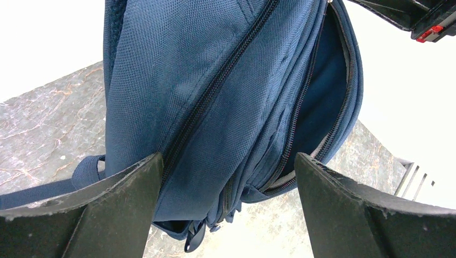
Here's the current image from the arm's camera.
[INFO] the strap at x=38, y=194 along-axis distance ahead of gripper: 3.1 inches
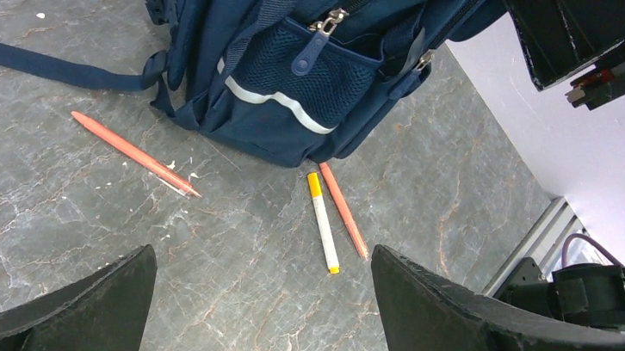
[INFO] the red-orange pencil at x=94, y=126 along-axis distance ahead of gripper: 8.3 inches
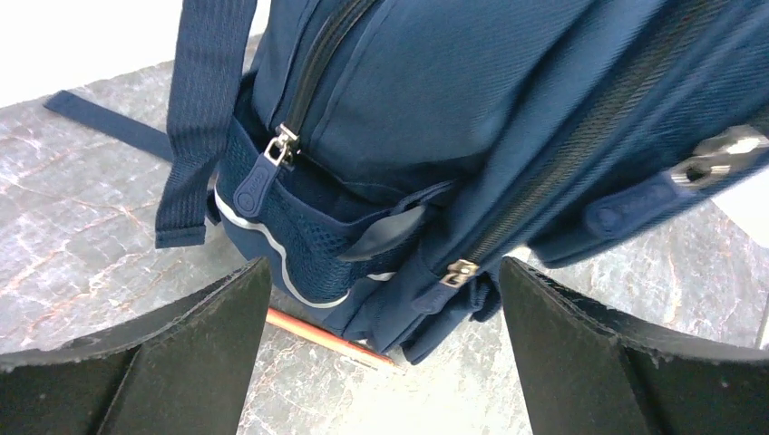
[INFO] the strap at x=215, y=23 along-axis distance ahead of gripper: 1.9 inches
